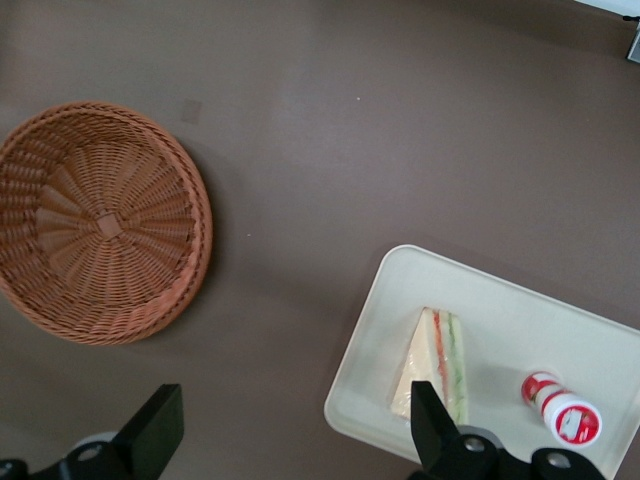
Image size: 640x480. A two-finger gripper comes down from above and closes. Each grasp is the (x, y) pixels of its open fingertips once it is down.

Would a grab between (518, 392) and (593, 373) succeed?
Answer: No

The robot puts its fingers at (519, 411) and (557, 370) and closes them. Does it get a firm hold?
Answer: No

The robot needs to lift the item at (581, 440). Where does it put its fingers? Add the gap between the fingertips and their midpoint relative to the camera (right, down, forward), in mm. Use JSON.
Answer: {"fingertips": [[537, 432], [585, 388]], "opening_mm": 74, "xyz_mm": [276, 191, 446]}

